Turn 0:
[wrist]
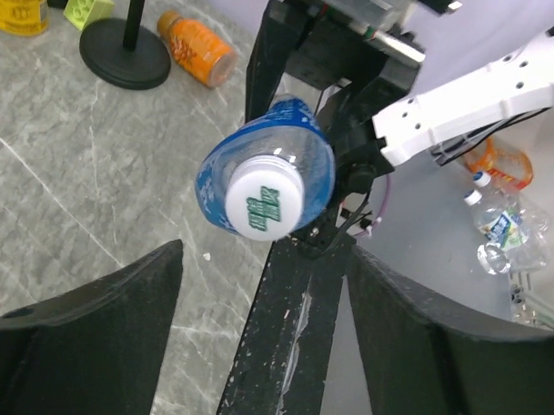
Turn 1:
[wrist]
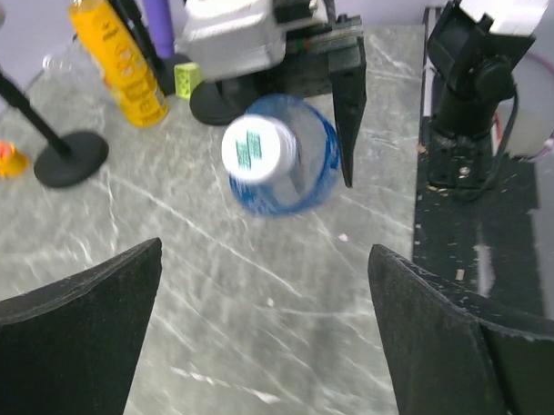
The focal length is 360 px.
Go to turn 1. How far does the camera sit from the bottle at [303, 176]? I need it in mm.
186

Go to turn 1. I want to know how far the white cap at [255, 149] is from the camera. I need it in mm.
160

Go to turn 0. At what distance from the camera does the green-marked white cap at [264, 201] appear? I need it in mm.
132

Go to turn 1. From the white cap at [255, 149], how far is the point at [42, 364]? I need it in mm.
111

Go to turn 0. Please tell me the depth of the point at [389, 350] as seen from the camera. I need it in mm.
90

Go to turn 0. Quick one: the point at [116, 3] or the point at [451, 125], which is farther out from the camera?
point at [116, 3]

